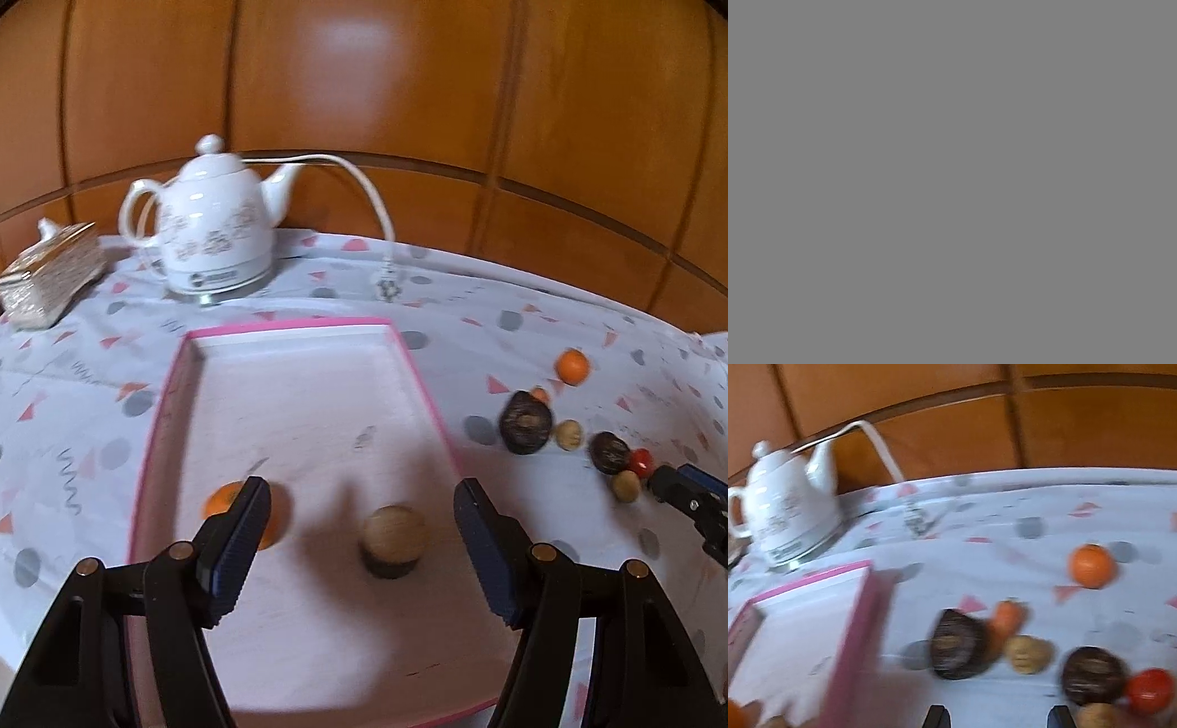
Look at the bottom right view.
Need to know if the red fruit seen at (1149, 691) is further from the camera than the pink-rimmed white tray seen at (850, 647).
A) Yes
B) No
B)
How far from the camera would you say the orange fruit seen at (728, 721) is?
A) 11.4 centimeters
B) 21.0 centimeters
B)
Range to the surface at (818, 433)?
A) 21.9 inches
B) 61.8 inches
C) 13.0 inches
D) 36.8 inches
A)
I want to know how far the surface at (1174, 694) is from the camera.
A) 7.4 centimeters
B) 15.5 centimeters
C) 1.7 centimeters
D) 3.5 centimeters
B)
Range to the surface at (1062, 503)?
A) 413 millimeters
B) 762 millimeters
A)
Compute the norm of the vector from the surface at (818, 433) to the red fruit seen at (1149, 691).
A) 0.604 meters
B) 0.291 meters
A)
